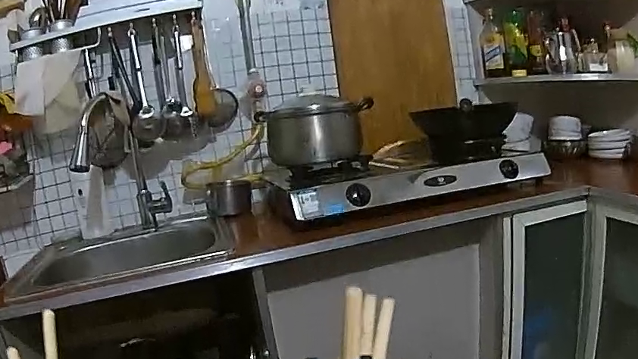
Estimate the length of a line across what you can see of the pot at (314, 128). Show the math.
Real span ≈ 17.3 cm
Opposite edges: (311, 94), (321, 163)
Span in pixels = √((321 - 311)² + (163 - 94)²) = 70 px
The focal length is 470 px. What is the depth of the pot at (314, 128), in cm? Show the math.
Depth = focal length · real span / span in pixels = 470 · 17.3 / 70 = 116.2 cm
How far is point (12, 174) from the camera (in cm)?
106.2
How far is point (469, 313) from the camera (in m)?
1.202
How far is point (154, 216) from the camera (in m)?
1.247
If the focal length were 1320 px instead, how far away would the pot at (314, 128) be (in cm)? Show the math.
Depth = focal length · real span / span in pixels = 1320 · 17.3 / 70 = 326.2 cm
